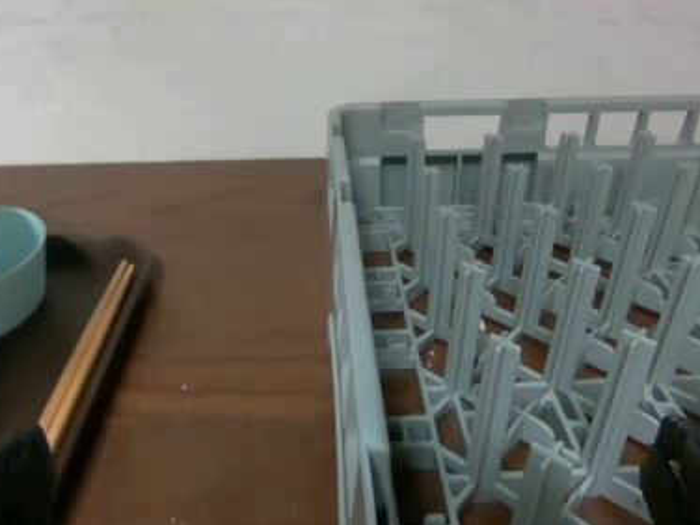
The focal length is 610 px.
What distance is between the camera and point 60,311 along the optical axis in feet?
1.286

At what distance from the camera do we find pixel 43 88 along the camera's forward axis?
1.865 feet

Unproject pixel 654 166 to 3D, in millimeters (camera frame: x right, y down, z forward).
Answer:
(233, -74, 465)

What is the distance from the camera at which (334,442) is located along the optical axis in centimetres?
30.9

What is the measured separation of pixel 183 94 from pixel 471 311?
402mm

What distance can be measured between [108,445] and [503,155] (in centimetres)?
34.5

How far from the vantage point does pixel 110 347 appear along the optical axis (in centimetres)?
35.7

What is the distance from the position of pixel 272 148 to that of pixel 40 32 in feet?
0.776

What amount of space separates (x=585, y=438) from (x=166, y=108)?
1.559 feet

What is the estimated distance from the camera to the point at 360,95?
584 mm

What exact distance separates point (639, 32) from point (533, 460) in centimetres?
50.9

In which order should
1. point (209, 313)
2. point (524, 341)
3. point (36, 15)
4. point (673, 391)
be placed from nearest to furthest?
1. point (673, 391)
2. point (524, 341)
3. point (209, 313)
4. point (36, 15)

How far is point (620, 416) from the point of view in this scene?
0.249 m

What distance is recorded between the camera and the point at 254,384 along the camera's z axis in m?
0.343

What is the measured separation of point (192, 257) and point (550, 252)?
0.259m

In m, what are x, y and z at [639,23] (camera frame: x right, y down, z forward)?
(0.268, -0.222, 0.558)

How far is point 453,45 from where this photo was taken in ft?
1.847

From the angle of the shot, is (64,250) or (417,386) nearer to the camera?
(417,386)

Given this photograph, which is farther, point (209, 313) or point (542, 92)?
point (542, 92)

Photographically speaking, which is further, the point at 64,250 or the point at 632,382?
the point at 64,250

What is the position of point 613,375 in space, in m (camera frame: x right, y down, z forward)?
(0.106, 0.045, 0.244)

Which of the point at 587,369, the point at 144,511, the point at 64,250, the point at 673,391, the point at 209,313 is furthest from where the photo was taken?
the point at 64,250

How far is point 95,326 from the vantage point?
0.371 meters
